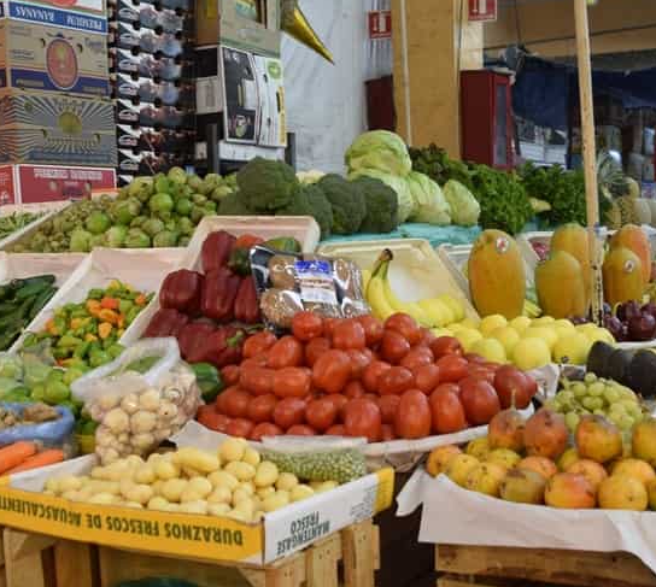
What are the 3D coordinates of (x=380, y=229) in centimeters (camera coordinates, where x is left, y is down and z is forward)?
(-25, -30, 455)

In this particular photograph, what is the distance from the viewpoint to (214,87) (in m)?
6.33

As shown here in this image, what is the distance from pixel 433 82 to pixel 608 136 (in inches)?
219

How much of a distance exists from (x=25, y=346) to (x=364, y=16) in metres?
6.50

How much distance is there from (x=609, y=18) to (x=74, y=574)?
1642 cm

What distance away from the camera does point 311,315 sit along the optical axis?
9.66ft

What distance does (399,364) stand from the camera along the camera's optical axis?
2.85 meters

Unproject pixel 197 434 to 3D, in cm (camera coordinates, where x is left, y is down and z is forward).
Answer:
(37, 40, 268)

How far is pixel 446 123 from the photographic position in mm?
8995

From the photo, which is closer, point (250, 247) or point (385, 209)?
point (250, 247)

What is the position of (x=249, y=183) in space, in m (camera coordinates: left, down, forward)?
(0.33, -0.45, 3.94)

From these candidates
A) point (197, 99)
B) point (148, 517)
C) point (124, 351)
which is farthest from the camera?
point (197, 99)

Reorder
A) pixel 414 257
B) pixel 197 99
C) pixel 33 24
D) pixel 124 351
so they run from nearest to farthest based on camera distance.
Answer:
pixel 124 351 → pixel 414 257 → pixel 33 24 → pixel 197 99

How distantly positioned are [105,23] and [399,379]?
144 inches

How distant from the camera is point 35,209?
4.89 metres

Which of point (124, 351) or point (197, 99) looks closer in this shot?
point (124, 351)

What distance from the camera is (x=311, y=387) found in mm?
2768

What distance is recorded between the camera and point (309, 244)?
142 inches

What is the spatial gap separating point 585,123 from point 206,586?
2.39 m

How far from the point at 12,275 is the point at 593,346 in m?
2.51

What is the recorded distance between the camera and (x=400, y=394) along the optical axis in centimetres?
268

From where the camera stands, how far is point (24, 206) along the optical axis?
16.2 feet

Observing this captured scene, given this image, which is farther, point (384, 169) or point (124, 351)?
point (384, 169)
